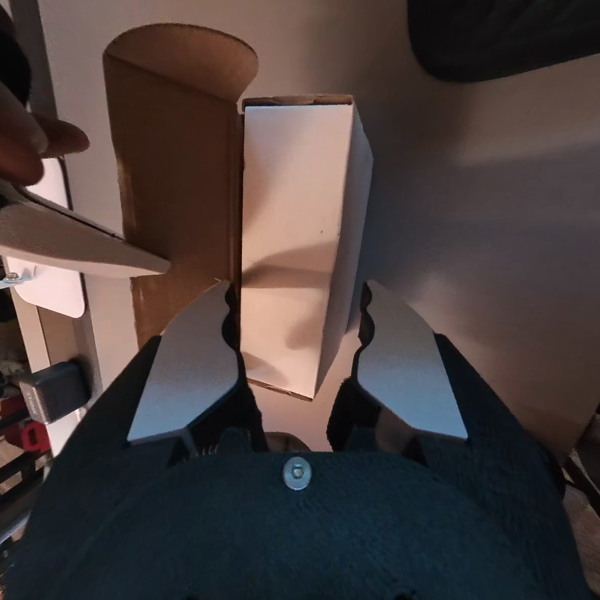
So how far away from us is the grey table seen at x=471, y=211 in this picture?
18.6 cm.

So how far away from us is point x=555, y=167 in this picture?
16.4 cm.

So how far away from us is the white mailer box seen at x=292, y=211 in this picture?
12.5 cm.

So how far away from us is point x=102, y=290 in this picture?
34.8 cm.

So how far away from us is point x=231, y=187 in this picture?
12.6 cm.

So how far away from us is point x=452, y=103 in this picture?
17.3 cm.

